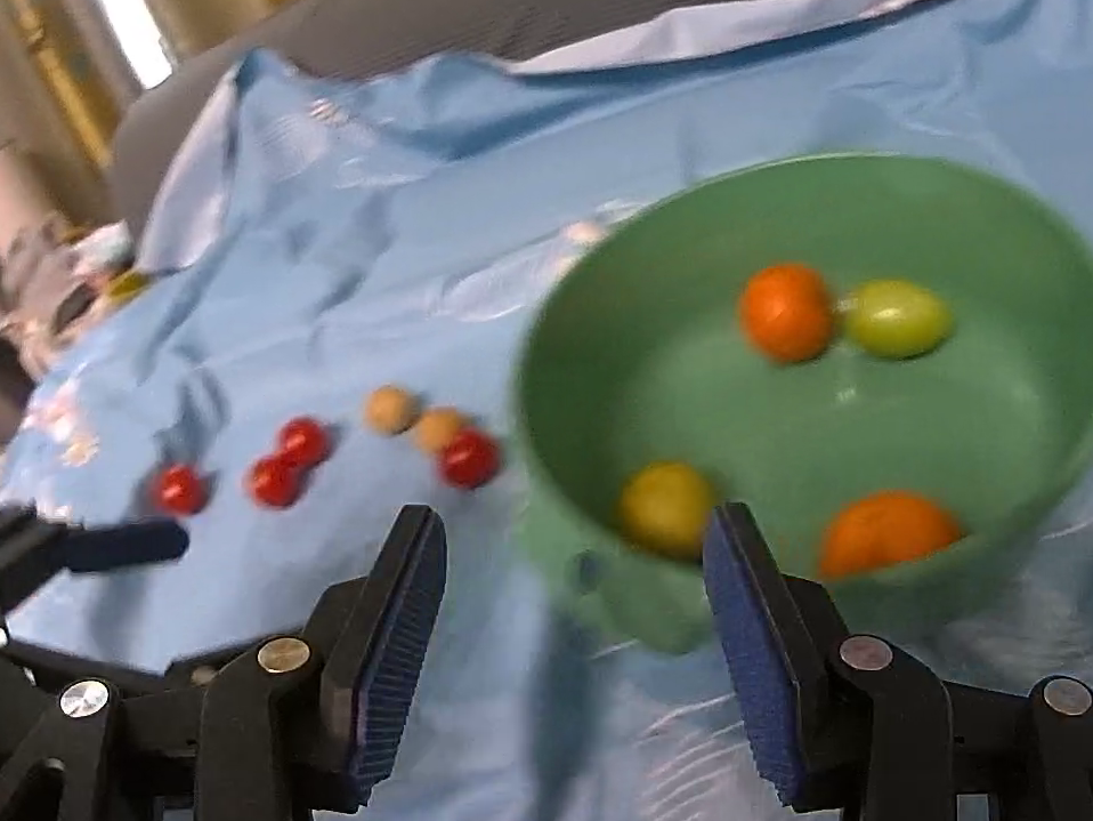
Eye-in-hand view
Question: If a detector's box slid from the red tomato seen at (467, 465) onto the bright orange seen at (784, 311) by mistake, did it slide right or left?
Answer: Right

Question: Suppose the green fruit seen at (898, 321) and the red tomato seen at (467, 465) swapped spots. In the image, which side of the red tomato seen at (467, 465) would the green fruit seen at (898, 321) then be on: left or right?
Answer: Left

